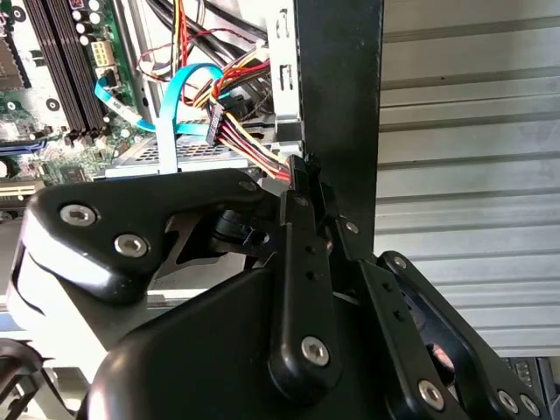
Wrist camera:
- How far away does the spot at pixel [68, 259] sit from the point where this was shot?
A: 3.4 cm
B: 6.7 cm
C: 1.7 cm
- B
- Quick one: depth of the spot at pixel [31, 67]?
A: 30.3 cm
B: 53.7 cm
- A
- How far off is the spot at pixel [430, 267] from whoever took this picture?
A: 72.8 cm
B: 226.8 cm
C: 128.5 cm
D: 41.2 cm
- D
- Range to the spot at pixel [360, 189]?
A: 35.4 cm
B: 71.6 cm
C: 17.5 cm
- C
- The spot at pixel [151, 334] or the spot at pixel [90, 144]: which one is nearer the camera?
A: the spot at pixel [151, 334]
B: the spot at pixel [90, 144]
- A
